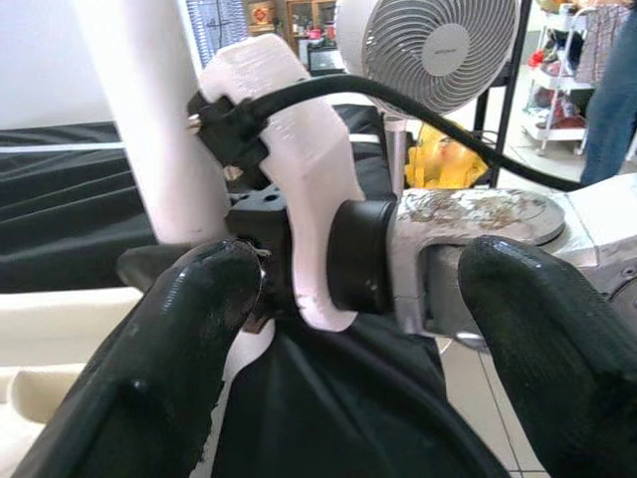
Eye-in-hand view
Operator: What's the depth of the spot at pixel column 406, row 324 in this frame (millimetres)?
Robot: 147 millimetres.
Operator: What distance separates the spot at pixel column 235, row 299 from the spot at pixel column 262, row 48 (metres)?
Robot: 0.078 metres.
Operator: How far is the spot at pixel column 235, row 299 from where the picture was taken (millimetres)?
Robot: 86 millimetres.
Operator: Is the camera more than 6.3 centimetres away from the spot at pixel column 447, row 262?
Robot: Yep.
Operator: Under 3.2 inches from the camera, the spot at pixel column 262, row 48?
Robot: Nope.
